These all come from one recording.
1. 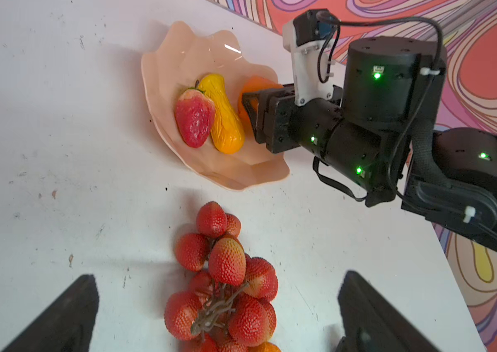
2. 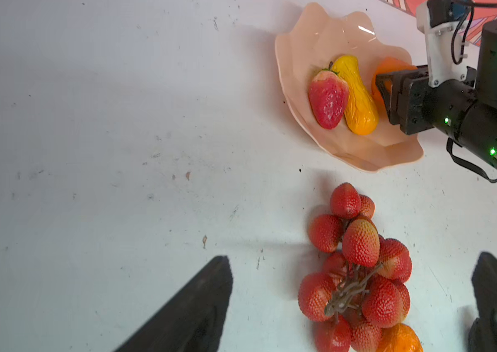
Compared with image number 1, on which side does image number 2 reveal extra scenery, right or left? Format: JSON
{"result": "left"}
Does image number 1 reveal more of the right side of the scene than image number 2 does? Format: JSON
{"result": "yes"}
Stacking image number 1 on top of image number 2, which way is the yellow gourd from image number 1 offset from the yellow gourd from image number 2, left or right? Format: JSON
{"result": "left"}
